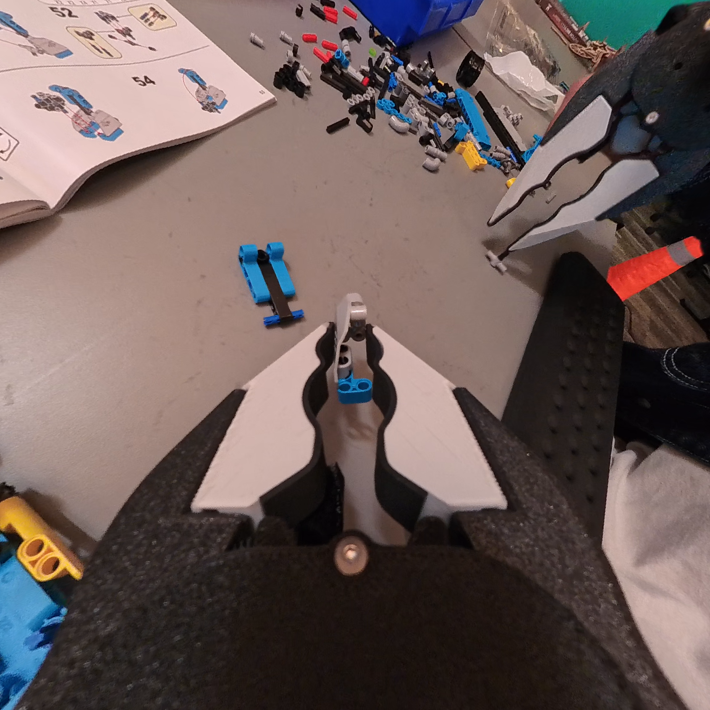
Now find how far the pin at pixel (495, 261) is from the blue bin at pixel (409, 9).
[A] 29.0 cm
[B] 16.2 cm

A

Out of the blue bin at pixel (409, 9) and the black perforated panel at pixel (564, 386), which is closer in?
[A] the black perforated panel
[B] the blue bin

A

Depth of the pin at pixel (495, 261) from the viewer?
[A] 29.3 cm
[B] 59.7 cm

A

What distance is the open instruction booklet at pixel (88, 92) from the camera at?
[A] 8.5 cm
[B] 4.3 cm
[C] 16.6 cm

C

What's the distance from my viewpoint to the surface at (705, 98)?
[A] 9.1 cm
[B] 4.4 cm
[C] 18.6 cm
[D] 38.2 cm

C

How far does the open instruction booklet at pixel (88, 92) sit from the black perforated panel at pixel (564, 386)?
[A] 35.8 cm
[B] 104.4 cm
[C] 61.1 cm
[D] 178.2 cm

A

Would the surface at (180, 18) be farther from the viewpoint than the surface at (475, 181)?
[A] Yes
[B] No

B

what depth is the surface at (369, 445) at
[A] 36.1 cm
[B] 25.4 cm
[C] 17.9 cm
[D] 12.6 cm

C

